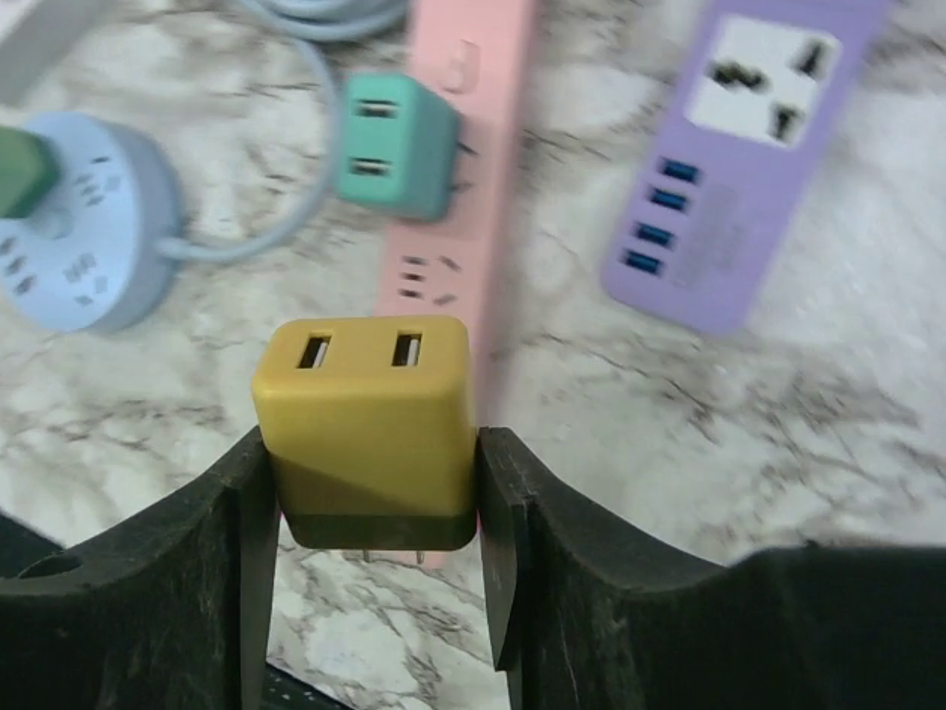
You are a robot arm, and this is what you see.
To crop the yellow plug located at [363, 381] out of the photo while keeping the teal plug located at [402, 122], which edge should you trim from: top or bottom? Answer: Bottom
Someone says the yellow plug located at [363, 381] is nearer to the camera than the pink power strip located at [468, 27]. Are they right? Answer: Yes
Which direction should the pink power strip be pushed, away from the camera or toward the camera, so it ends up the same distance from the lens as the yellow plug located at [363, 381]? Answer: Toward the camera
